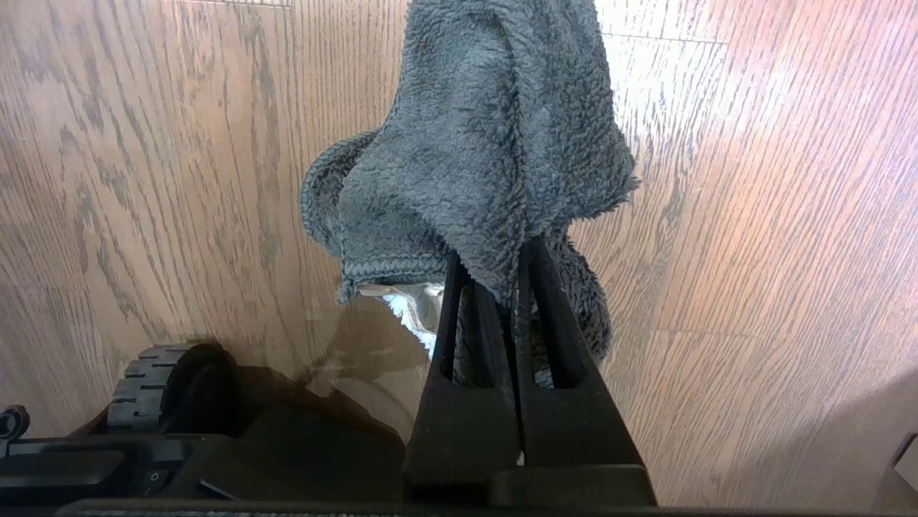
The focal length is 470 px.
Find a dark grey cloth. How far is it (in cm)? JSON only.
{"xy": [495, 159], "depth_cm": 10.1}
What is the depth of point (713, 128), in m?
0.421
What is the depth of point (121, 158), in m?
0.463
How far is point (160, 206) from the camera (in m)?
0.483
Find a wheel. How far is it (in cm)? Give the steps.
Position in the image: (176, 393)
Edge pixels: (116, 387), (236, 388)
Size in pixels = sqrt((236 - 116)**2 + (388 - 387)**2) = 120 px
Physical size ~ 12.1 cm
Distance = focal length * physical size / size in pixels = 470 * 12.1 / 120 = 47.4 cm
